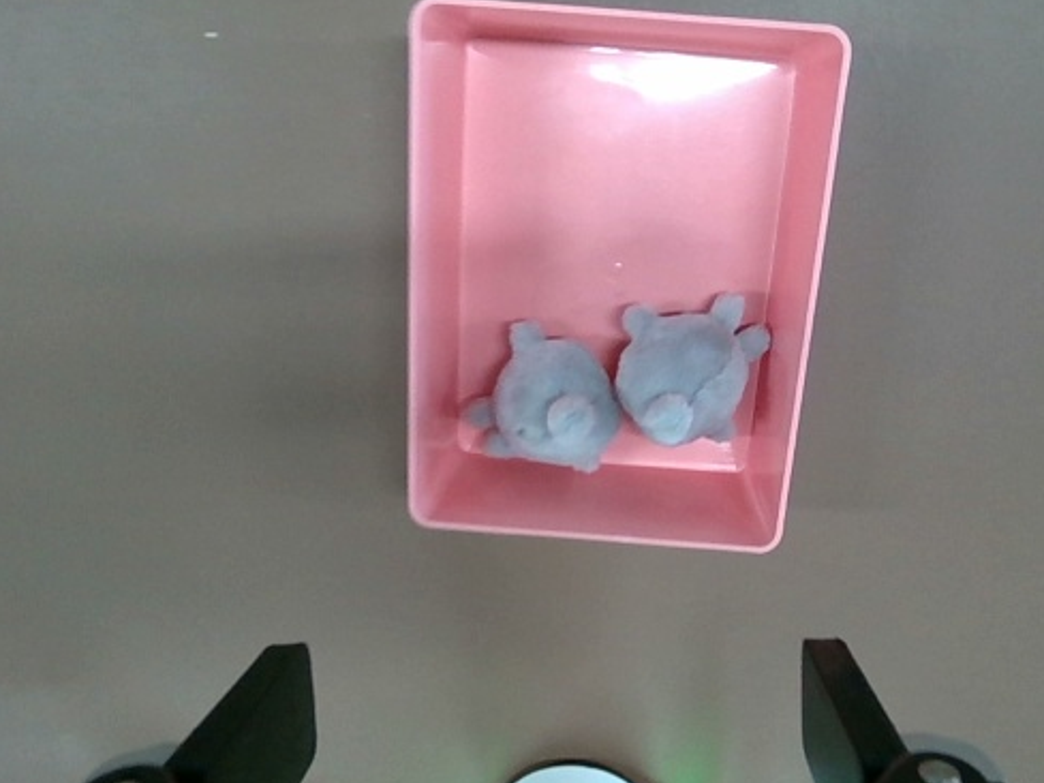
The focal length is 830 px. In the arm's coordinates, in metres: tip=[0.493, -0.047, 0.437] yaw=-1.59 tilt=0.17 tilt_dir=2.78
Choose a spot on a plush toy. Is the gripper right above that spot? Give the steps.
Plush toy: at (685, 362)
Spot straight below the gripper: (625, 272)
Offset right in the picture ≈ 0.040 m
Offset up in the picture ≈ -0.047 m
Picture right, in the arm's axes = (cos(yaw), sin(yaw)) = (cos(-1.59), sin(-1.59)) = (-0.019, -1.000)
Picture up, in the arm's axes = (-sin(yaw), cos(yaw)) = (1.000, -0.019)
Move = offset right × picture right + offset up × picture up = 0.040 × (-0.019, -1.000) + (-0.047) × (1.000, -0.019) = (-0.048, -0.039) m
New position = tip + move = (0.493, -0.047) + (-0.048, -0.039) = (0.445, -0.086) m
Length of the move = √((-0.048)² + (-0.039)²) = 0.062 m
Lined up (within 0.02 m)? 0.062 ≥ 0.02, so no
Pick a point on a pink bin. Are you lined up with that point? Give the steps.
Pink bin: at (610, 159)
Spot straight below the gripper: (625, 272)
Offset right in the picture ≈ -0.010 m
Offset up in the picture ≈ 0.079 m
Picture right, in the arm's axes = (cos(yaw), sin(yaw)) = (cos(-1.59), sin(-1.59)) = (-0.019, -1.000)
Picture up, in the arm's axes = (-sin(yaw), cos(yaw)) = (1.000, -0.019)
Move = offset right × picture right + offset up × picture up = -0.010 × (-0.019, -1.000) + 0.079 × (1.000, -0.019) = (0.079, 0.008) m
New position = tip + move = (0.493, -0.047) + (0.079, 0.008) = (0.572, -0.039) m
Length of the move = √(0.079² + 0.008²) = 0.079 m
Lined up (within 0.02 m)? 0.079 ≥ 0.02, so no
